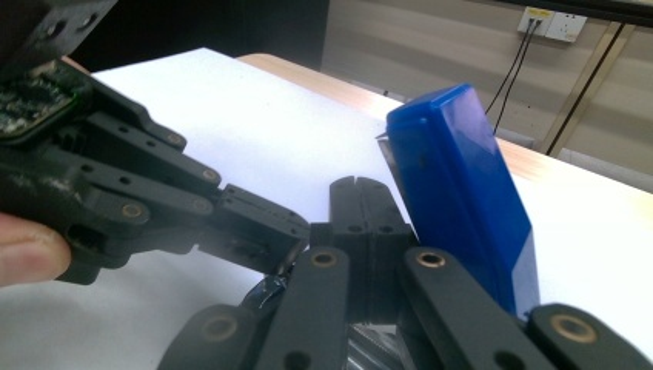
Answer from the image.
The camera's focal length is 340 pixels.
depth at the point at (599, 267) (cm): 20
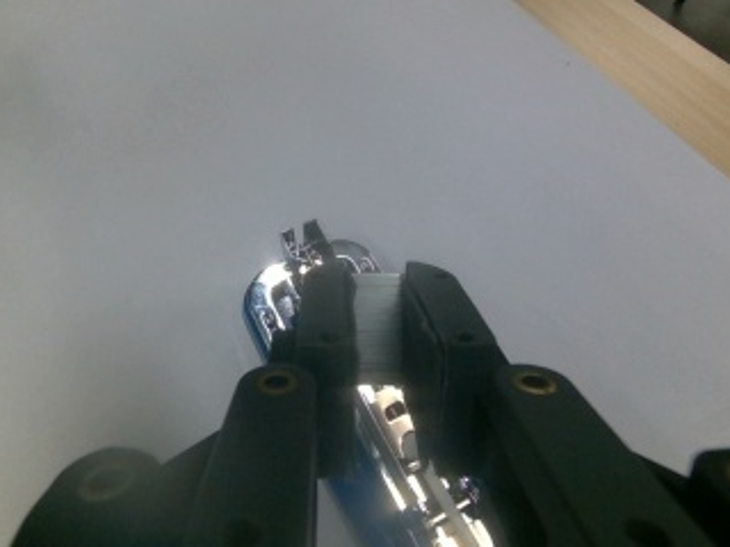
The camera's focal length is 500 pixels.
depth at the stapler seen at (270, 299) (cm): 19
